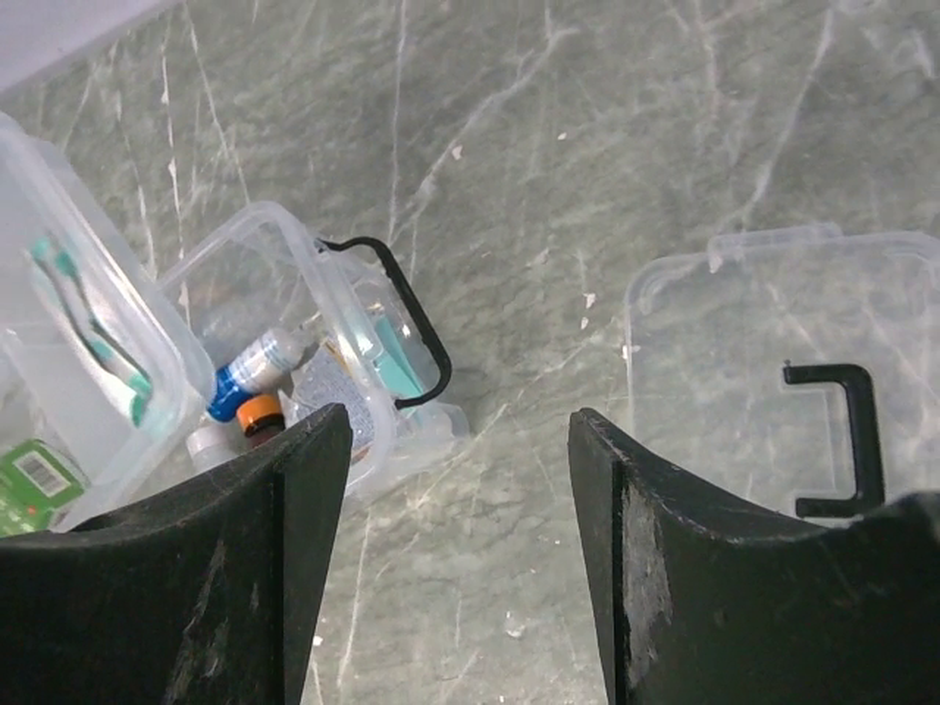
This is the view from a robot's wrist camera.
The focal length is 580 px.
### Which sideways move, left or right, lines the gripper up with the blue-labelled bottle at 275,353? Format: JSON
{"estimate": "left"}

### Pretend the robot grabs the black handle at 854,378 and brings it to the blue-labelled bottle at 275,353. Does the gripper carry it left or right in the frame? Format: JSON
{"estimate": "left"}

